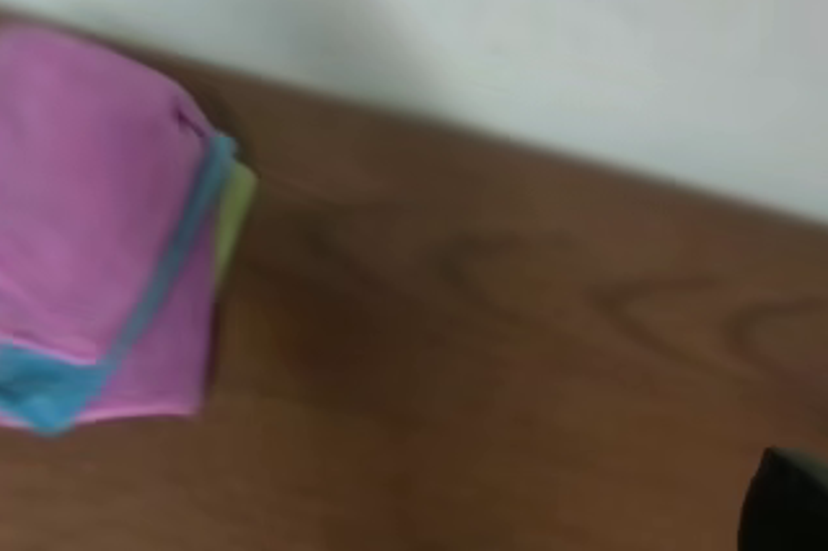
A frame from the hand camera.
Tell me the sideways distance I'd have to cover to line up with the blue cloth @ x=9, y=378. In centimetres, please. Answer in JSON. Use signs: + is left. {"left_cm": 15.5}
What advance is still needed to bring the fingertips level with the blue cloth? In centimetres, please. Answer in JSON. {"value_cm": 23.3}
